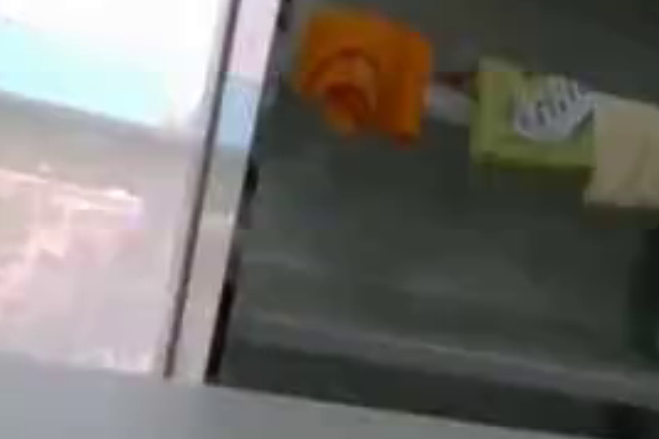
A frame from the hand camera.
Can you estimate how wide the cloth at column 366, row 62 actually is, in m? 0.175 meters
